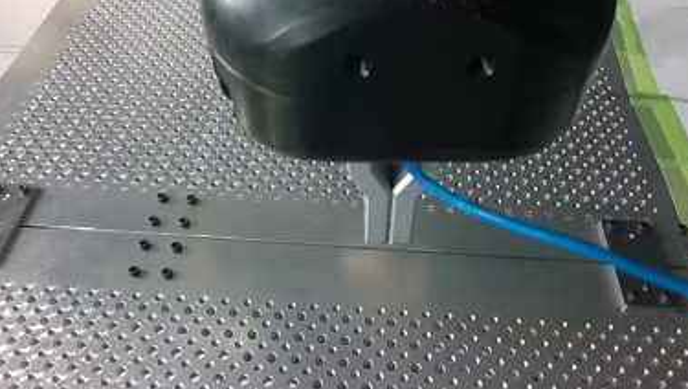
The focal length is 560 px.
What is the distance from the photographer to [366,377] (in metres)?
0.454

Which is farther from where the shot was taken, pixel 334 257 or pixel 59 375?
pixel 334 257

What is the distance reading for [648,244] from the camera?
543 mm

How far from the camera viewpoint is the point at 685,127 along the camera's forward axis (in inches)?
26.13

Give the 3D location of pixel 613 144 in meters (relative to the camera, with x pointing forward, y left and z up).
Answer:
(0.642, -0.310, 0.058)

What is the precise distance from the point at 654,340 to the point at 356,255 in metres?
0.270

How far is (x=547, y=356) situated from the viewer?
0.468 m

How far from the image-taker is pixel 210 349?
0.468 meters

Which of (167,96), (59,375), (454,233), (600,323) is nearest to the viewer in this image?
(59,375)

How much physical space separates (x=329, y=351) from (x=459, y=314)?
0.120 m

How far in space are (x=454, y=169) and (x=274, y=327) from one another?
26.5cm

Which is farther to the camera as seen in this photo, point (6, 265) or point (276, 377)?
point (6, 265)

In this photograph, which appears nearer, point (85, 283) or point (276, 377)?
point (276, 377)

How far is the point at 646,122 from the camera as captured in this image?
0.668 m

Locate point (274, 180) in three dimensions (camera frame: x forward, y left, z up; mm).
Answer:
(596, 75, 15)

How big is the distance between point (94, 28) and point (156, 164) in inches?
11.56

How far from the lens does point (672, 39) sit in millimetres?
790

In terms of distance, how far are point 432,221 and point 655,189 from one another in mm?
248

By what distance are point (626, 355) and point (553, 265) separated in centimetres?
9.9

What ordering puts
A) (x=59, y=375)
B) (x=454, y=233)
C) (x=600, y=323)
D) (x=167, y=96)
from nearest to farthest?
(x=59, y=375)
(x=600, y=323)
(x=454, y=233)
(x=167, y=96)

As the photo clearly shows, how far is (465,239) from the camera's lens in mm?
548

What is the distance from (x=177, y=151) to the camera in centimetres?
62.4

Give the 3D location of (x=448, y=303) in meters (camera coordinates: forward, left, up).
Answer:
(0.501, -0.094, -0.099)
